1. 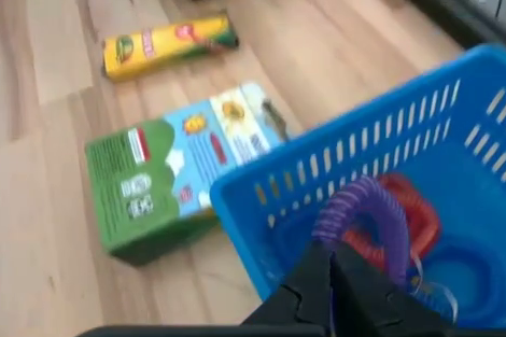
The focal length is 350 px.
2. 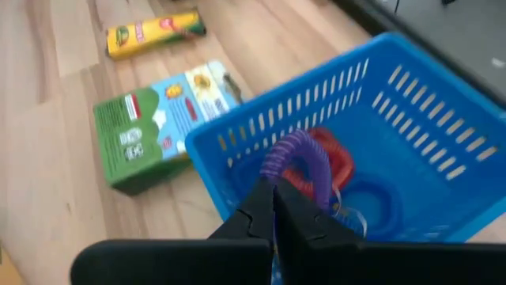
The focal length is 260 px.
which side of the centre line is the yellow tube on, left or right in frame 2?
Left.

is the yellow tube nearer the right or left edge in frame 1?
Left.

